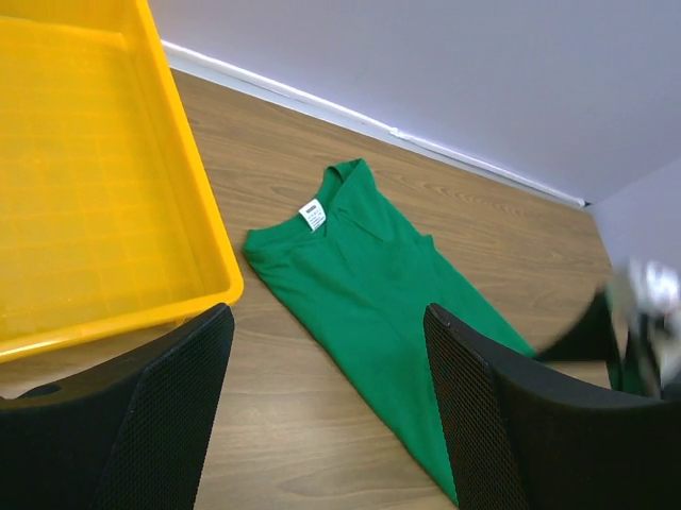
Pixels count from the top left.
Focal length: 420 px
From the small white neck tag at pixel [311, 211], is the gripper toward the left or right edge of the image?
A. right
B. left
A

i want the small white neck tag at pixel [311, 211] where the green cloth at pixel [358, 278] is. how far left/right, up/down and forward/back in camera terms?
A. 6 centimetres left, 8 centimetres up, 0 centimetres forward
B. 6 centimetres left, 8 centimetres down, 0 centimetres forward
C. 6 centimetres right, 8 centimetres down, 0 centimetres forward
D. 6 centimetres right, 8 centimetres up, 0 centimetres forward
C

